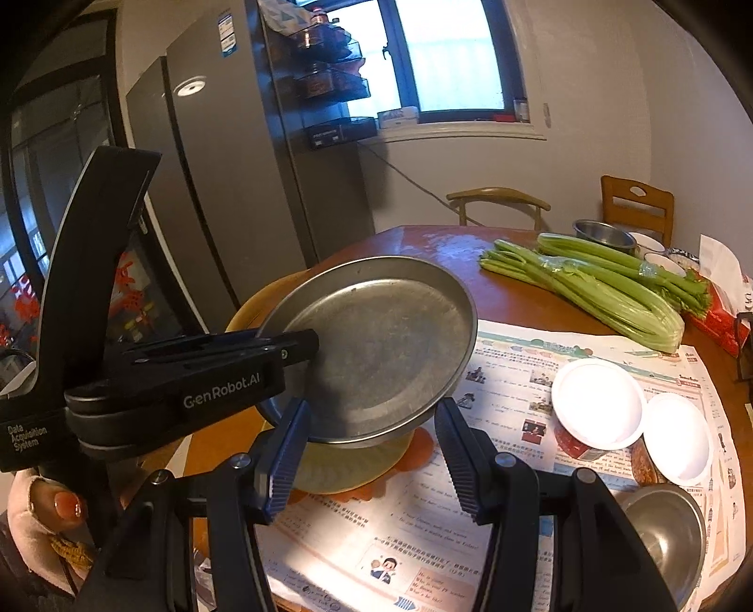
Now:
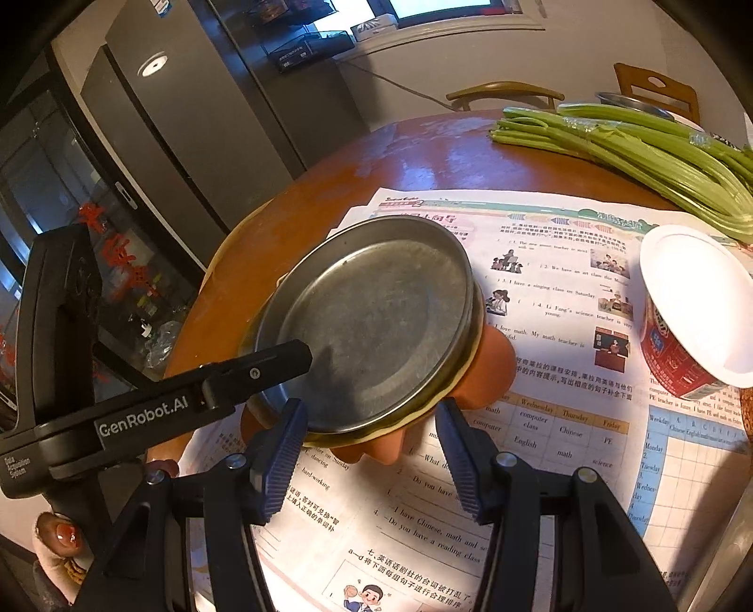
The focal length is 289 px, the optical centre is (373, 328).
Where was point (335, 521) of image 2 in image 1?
[365, 520]
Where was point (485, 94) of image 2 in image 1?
[481, 198]
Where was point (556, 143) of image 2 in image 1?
[529, 276]
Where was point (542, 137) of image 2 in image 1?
[520, 270]
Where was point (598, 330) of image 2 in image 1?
[526, 421]
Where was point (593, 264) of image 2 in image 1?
[532, 380]
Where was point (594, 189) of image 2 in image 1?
[548, 321]
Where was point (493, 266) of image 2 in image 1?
[467, 377]
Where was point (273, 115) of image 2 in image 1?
[297, 191]
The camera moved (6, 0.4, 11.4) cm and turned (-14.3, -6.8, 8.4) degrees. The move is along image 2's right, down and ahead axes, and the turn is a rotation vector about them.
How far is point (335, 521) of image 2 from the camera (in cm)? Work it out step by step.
Match in image 1: (365, 520)
Lens distortion: too large to triangulate
Depth ~ 12.9 cm
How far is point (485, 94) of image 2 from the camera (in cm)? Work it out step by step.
Match in image 1: (481, 198)
Lens distortion: too large to triangulate
Depth ~ 83.7 cm
